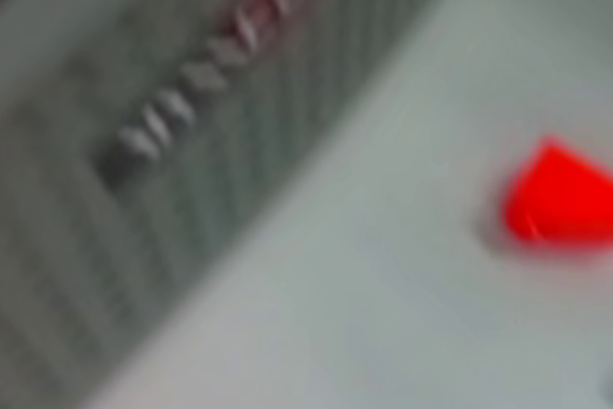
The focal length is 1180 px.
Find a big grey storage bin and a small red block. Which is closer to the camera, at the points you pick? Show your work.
Big grey storage bin: at (26, 263), depth ≈ 19.4 cm
Small red block: at (565, 201), depth ≈ 30.1 cm
Comparison: 19.4 < 30.1
Answer: big grey storage bin
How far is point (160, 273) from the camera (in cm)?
25.0
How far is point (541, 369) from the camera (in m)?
0.299
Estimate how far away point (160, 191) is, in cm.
22.1
